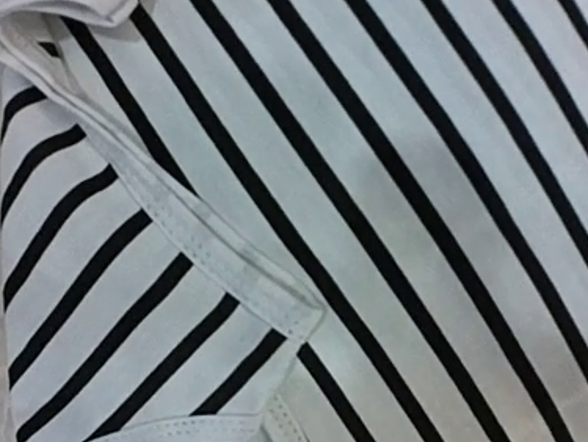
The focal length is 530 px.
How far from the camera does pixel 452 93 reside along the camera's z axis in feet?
0.48

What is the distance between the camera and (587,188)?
0.484 feet

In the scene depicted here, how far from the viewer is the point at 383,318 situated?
160 mm

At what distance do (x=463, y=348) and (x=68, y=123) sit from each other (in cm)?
14.5

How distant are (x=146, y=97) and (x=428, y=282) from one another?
10.3cm

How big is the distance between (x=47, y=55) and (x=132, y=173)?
0.05 meters

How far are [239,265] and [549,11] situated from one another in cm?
12.3

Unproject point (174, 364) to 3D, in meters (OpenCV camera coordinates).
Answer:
(-0.039, 0.047, 0.169)

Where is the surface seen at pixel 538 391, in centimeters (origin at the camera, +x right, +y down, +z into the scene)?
(8.2, 5.7, 16.0)

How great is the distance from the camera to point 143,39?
0.15m

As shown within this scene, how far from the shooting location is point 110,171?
161 millimetres

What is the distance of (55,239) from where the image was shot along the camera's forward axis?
16.7 centimetres

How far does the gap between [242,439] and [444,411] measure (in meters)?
0.07

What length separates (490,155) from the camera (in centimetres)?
14.9

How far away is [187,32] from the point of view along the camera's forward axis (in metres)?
0.15

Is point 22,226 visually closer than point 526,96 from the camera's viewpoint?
No

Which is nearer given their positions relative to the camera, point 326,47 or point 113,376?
point 326,47

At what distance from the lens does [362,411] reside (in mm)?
166

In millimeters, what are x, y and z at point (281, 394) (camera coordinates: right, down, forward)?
(-4, 56, 167)

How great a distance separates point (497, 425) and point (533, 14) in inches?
5.25
